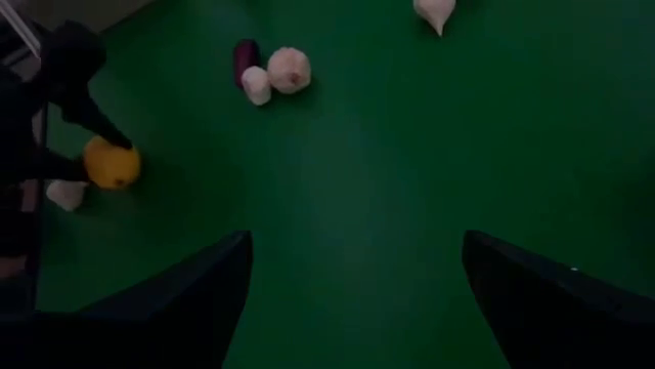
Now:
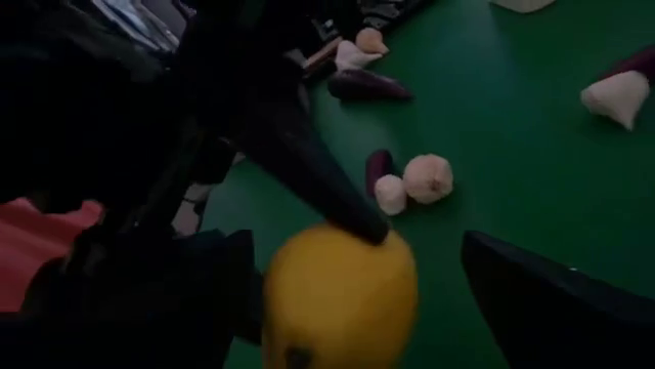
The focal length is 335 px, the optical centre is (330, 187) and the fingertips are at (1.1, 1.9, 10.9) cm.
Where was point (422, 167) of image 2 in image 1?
[283, 60]
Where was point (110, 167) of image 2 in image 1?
out of view
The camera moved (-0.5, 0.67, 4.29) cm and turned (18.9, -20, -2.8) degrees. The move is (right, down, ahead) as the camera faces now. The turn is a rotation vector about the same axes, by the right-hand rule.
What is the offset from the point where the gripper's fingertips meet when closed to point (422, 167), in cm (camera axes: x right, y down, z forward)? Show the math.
Same point in image 1: (283, 60)
Lens distortion: small
Without the rotation = (283, 60) rotated by (-18.9, 20, 2.8) degrees = (405, 177)
Disparity in x = 405 - 422 = -17 px
Pixels from centre = 405 - 330 = 75 px
Depth = (focal length * move right - pixels from centre * move ahead) / disparity = (335 * (-0.5) - 75 * 4.29) / (-17) = (-167.5 - 321.75) / (-17) = -489.25 / (-17) = 28.8 cm
Right of the camera = (x - centre x) * depth / focal length = (422 - 330) * 28.8 / 335 = 7.9 cm
Down from the camera = (y - centre y) * depth / focal length = (167 - 187) * 28.8 / 335 = -1.7 cm
Offset = (right, down, depth) - fingertips = (7.9, -1.7, 28.8) - (1.1, 1.9, 10.9) = (6.8, -3.6, 17.9) cm
Between the fingers? no
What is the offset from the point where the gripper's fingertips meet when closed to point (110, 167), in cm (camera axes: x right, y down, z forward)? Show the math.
Same point in image 1: out of view, so can't triangulate
Estimated depth ≈ 11.3 cm
Right of the camera = (x - centre x) * depth / focal length = (110 - 330) * 11.3 / 335 = -7.4 cm
Down from the camera = (y - centre y) * depth / focal length = (167 - 187) * 11.3 / 335 = -0.7 cm
Offset = (right, down, depth) - fingertips = (-7.4, -0.7, 11.3) - (1.1, 1.9, 10.9) = (-8.5, -2.6, 0.4) cm
Between the fingers? no
